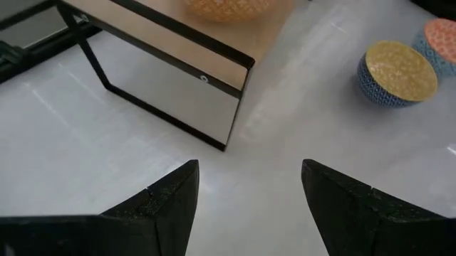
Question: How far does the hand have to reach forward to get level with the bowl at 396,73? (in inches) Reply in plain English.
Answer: Depth-wise, along the approach, the bowl at 396,73 lies in front of the fingers by 11.5 inches.

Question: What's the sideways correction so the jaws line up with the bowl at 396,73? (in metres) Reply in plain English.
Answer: Relative to the jaws, the side-to-side position of the bowl at 396,73 is 0.265 metres to the right.

